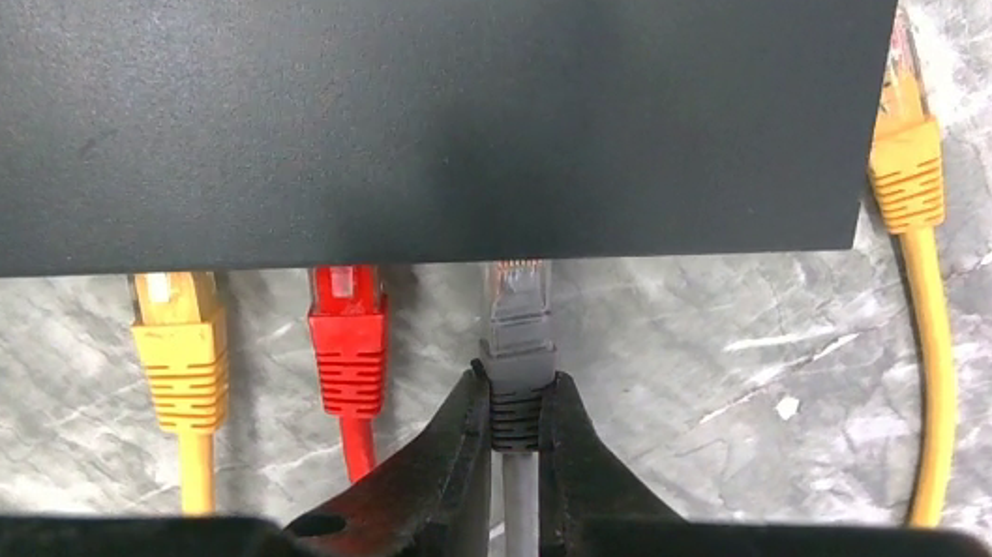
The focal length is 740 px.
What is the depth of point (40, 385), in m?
0.142
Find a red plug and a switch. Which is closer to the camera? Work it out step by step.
Red plug: pixel (347, 340), depth ≈ 12.9 cm
Switch: pixel (419, 59), depth ≈ 10.3 cm
Depths: 10.3 < 12.9
Closer to the camera: switch
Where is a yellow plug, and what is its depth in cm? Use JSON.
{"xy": [180, 349], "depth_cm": 12.5}
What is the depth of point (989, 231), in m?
0.157
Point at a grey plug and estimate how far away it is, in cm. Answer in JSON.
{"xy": [520, 319], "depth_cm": 13.2}
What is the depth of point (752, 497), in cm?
17.7
